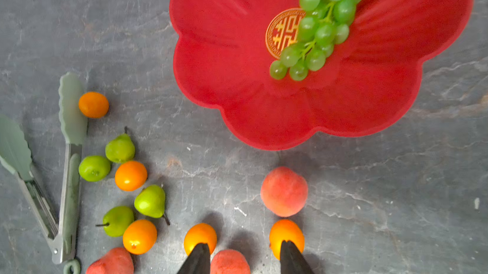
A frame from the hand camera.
In this wrist photo, which way must the shallow red petal-edged bowl at (x=353, y=98) be shifted sideways to sit at the horizontal centre?
A: right B: left
B

moving the gripper 16 in forward: do the fingertips end up past the gold emblem at (x=282, y=27)?
A: Yes B: No
A

Is the shallow red petal-edged bowl at (x=353, y=98) down or up from the gold emblem at (x=282, y=27), going by the image?
A: down B: up
A

